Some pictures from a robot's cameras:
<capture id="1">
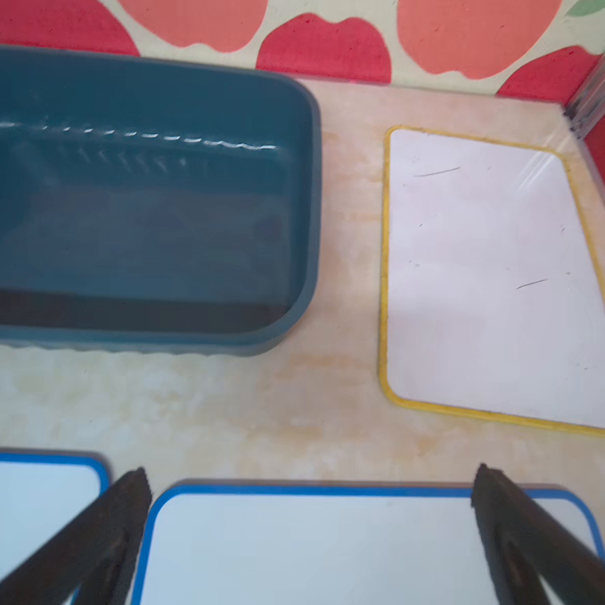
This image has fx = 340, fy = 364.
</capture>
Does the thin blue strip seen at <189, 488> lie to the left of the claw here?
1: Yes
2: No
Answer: 1
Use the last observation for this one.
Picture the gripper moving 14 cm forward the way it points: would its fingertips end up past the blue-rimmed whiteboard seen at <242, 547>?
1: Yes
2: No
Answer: 1
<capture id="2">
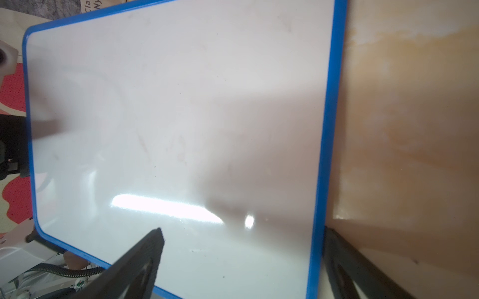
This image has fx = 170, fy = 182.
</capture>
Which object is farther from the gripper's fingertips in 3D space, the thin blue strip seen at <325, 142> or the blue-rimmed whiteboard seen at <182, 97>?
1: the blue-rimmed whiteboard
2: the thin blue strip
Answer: 1
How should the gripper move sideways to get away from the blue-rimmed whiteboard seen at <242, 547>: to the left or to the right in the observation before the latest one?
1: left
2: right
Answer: 2
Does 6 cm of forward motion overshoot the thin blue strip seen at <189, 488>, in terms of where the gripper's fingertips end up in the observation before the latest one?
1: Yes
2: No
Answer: 2
